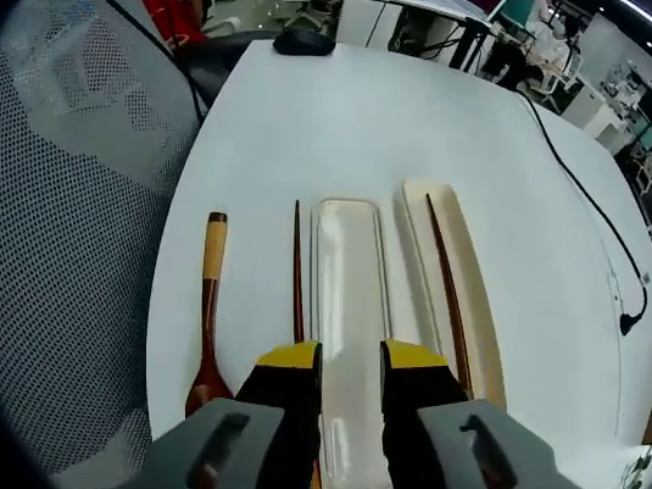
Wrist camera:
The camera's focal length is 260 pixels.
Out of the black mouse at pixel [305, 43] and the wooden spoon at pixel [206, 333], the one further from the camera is the black mouse.
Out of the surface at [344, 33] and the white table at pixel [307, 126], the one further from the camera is the surface at [344, 33].
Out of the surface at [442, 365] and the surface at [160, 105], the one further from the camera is the surface at [160, 105].
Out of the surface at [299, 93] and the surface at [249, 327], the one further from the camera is the surface at [299, 93].
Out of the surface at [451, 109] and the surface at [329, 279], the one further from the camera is the surface at [451, 109].
